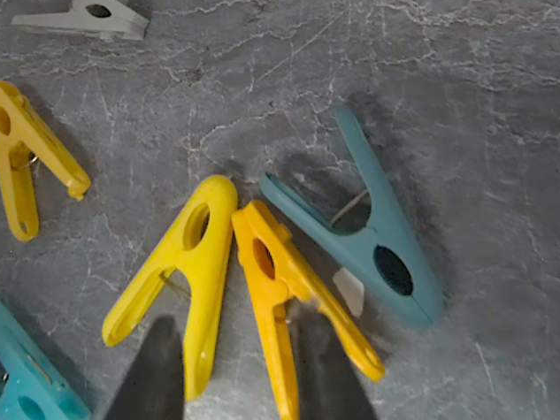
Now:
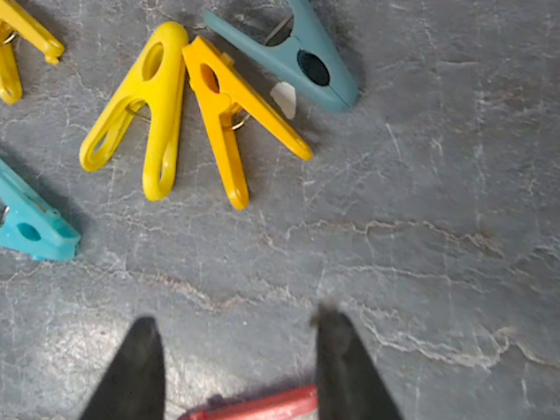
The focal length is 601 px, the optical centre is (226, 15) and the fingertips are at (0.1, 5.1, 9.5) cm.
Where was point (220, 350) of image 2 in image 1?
out of view
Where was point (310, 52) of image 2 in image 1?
[389, 248]
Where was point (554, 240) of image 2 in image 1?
out of view
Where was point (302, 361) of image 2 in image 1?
out of view
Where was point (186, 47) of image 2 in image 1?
[236, 213]
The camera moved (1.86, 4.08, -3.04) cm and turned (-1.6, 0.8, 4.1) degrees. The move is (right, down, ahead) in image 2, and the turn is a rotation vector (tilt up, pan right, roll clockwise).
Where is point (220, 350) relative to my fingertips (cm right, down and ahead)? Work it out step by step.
Match in image 1: out of view, so can't triangulate
Depth by eye ≈ 20.0 cm
Right of the camera ≈ -0.2 cm
Down from the camera ≈ 10.4 cm
From the fingertips = (right, down, depth) - fingertips = (-0.2, 10.4, 20.0) - (0.1, 5.1, 9.5) = (-0.3, 5.3, 10.5) cm
If I closed now, would that point be between the fingertips? no
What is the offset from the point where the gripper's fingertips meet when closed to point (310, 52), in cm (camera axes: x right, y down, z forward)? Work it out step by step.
Match in image 1: (389, 248)
Lens distortion: small
Corrected for the turn = (389, 248) rotated by (1.6, -0.8, -4.1) degrees = (394, 216)
Parallax in y = 216 - 52 = 164 px
Pixels from centre = 216 - 15 = 201 px
Depth = (focal length × move down - pixels from centre × move ahead) / parallax = (601 × 4.08 - 201 × (-3.04)) / 164 = (2452.08 - (-611.04)) / 164 = 3063.12 / 164 = 18.7 cm
Right of the camera = (x - centre x) × depth / focal length = (310 - 226) × 18.7 / 601 = 2.6 cm
Down from the camera = (y - centre y) × depth / focal length = (52 - 15) × 18.7 / 601 = 1.2 cm
From the fingertips = (right, down, depth) - fingertips = (2.6, 1.2, 18.7) - (0.1, 5.1, 9.5) = (2.5, -3.9, 9.2) cm
If I closed now, would that point be between the fingertips? no
